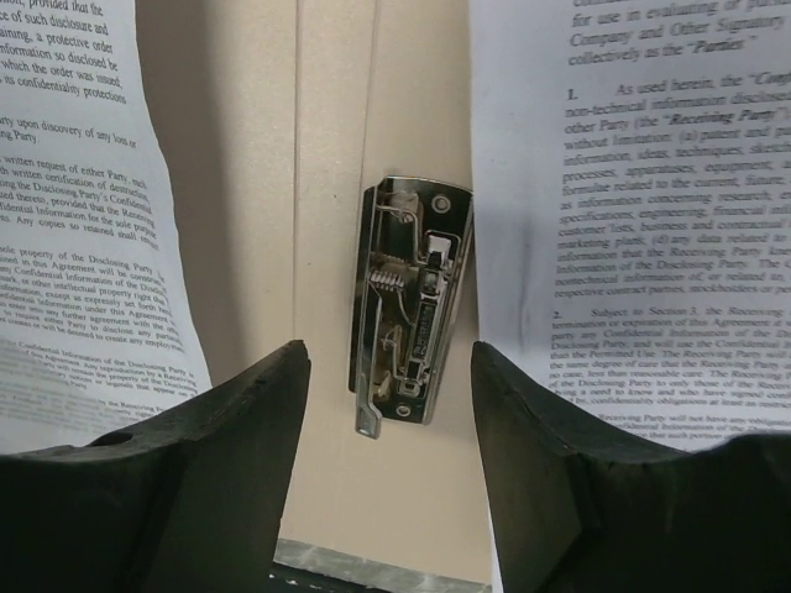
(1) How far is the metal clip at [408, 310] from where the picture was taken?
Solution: 16.8 centimetres
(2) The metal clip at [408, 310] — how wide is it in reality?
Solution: 3.5 centimetres
